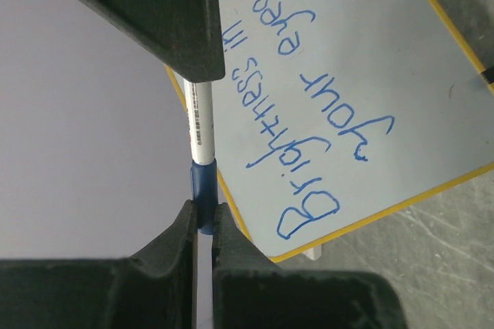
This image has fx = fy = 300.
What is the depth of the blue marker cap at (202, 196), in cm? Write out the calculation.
Actual size: about 1.1 cm
Edge pixels: (193, 197), (217, 196)
Size in the image = sqrt((217 - 193)^2 + (197 - 196)^2) = 24 px
Depth = focal length * actual size / size in the image = 300 * 1.1 / 24 = 13.8 cm
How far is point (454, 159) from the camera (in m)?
0.275
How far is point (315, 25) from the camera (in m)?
0.320
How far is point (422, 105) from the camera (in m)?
0.285
